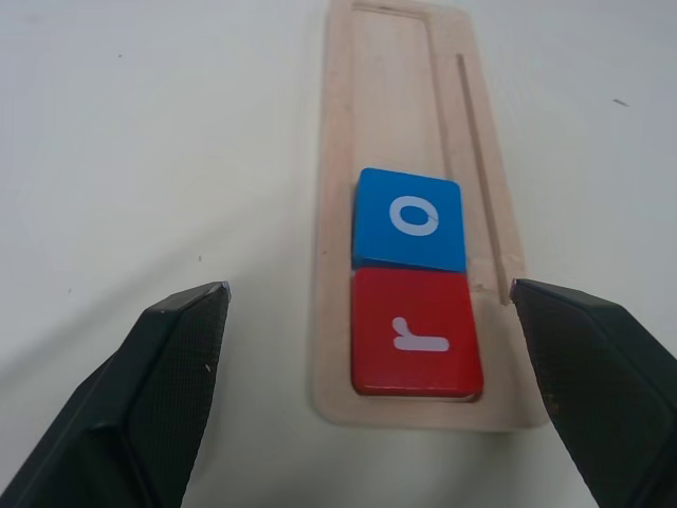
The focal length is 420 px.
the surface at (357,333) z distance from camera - 98mm
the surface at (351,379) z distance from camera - 97mm
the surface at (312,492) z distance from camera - 91mm
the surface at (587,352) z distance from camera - 72mm
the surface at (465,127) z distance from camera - 149mm
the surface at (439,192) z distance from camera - 119mm
